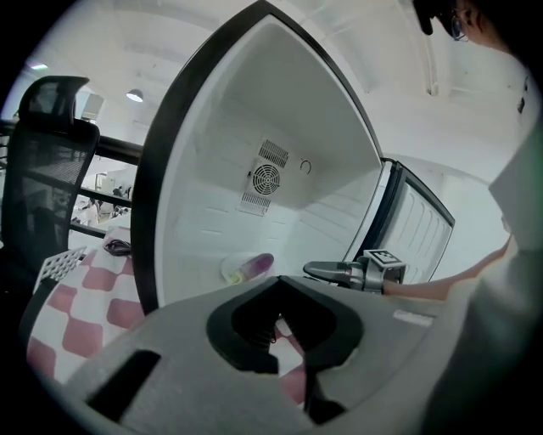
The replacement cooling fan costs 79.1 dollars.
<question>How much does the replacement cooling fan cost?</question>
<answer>The replacement cooling fan costs 79.1 dollars.</answer>
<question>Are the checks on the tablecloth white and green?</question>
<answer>Pink</answer>
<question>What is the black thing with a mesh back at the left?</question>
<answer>An office chair</answer>
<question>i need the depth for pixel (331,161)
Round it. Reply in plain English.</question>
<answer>Looks like 37cm.</answer>
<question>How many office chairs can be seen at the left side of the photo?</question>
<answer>There is one office chair.</answer>
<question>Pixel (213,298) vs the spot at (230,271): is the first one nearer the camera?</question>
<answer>Yes</answer>
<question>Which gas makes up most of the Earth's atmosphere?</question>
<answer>Nitrogen makes up most of the Earth's atmosphere.</answer>
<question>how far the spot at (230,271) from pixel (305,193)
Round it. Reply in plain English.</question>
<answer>About 35cm apart.</answer>
